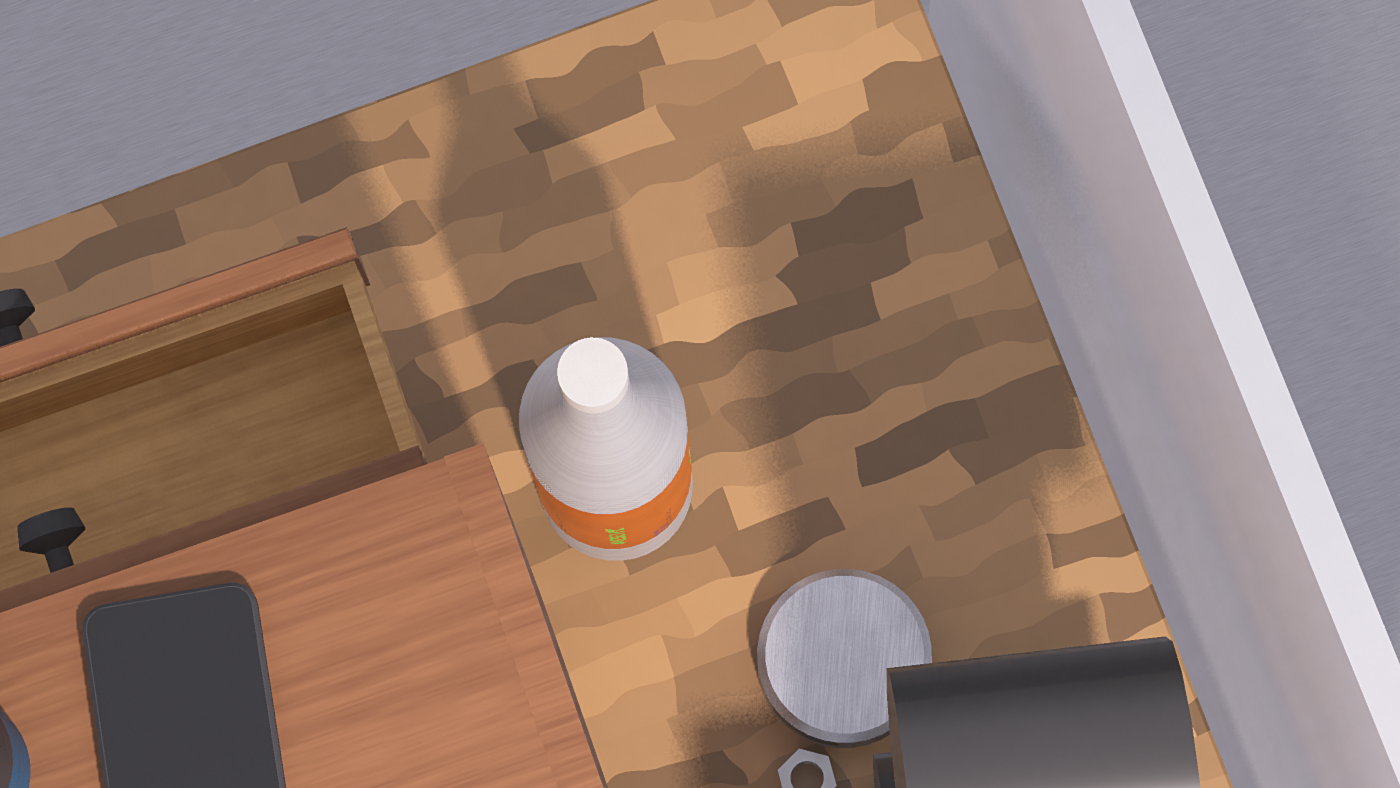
Q1. Find the distance between the bottle located at (608, 447) and the camera.
A1. 188 centimetres

Q2. The point at (839, 738) is how far from the camera?
A2. 205 centimetres

Q3. How far does the point at (839, 738) sit from the can located at (838, 655)?
A3. 4 centimetres

